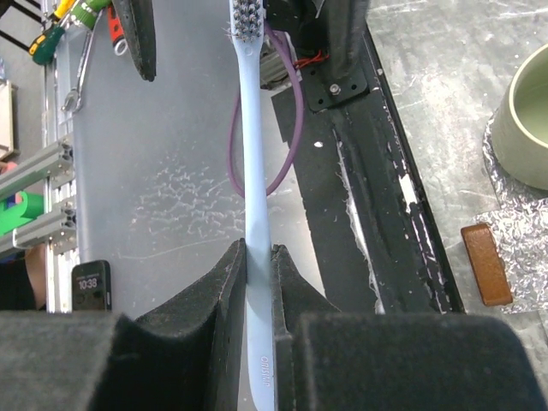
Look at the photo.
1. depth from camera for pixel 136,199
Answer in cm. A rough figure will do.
55 cm
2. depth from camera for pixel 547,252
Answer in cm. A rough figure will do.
31 cm
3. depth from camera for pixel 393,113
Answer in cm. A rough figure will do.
40 cm
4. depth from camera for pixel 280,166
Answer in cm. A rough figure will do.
45 cm
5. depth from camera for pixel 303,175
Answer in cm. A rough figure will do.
43 cm
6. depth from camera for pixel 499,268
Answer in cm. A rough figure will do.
27 cm
